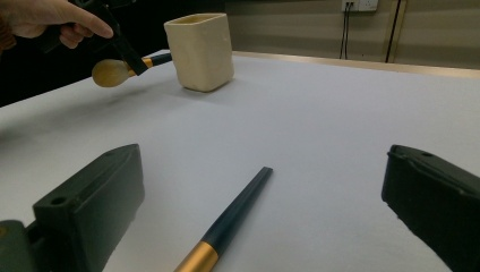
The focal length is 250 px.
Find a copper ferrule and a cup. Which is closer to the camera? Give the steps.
Copper ferrule: at (205, 255), depth ≈ 15.4 cm
Cup: at (197, 31), depth ≈ 34.9 cm
Compare the depths: 15.4 < 34.9
Answer: copper ferrule
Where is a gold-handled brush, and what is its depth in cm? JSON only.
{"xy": [112, 70], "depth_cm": 38.9}
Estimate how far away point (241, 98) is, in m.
0.375
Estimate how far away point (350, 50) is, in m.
1.381
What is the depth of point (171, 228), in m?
0.193
